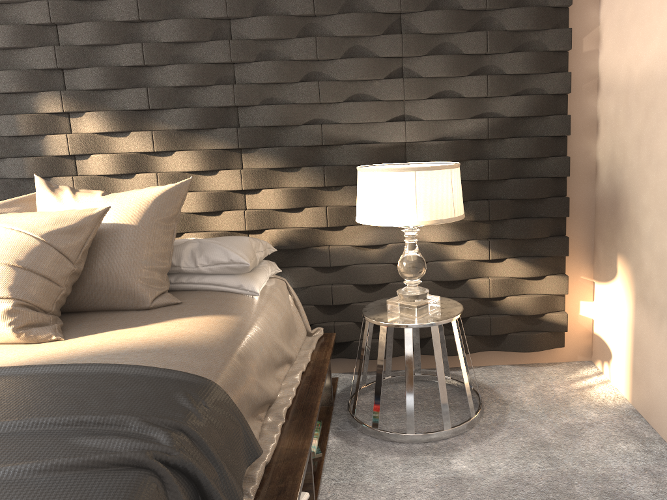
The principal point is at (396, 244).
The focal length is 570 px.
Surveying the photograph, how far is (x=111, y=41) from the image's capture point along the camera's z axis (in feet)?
8.66

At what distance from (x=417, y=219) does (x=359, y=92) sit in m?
0.86

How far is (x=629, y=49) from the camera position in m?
2.44

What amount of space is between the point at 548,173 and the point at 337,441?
160 cm

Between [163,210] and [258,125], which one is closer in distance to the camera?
[163,210]

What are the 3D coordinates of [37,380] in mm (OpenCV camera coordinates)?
(-918, 348, 1464)

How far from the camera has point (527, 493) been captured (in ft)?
6.44

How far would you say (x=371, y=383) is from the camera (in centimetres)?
282

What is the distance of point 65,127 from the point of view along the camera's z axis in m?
2.74

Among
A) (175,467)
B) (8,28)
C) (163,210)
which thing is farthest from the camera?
(8,28)

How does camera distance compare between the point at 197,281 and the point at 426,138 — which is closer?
the point at 197,281

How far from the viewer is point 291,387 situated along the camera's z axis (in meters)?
2.21

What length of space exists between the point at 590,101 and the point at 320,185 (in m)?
1.40

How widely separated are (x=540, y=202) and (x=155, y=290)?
181 centimetres

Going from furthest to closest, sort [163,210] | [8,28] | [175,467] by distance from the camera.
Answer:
[8,28], [163,210], [175,467]

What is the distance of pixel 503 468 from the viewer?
6.94 feet

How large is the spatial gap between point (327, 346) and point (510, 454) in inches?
38.2

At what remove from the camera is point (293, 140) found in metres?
2.77

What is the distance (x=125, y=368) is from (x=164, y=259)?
78 cm

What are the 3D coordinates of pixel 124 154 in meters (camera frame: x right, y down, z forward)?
(-1.30, -0.43, 2.73)

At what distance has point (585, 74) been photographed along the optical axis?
2.82 metres

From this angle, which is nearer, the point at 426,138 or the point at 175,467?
the point at 175,467

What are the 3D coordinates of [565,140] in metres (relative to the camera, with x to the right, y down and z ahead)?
(0.83, -0.51, 2.82)
